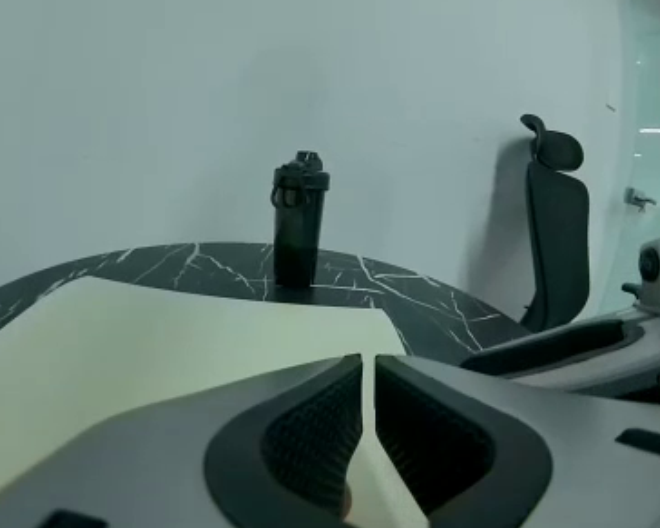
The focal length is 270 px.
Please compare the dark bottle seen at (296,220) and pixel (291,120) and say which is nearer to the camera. The dark bottle seen at (296,220)
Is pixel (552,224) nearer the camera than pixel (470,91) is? Yes
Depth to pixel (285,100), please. 69.8 cm
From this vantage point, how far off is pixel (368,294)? 44.2 cm
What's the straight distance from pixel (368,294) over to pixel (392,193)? 47.5 cm
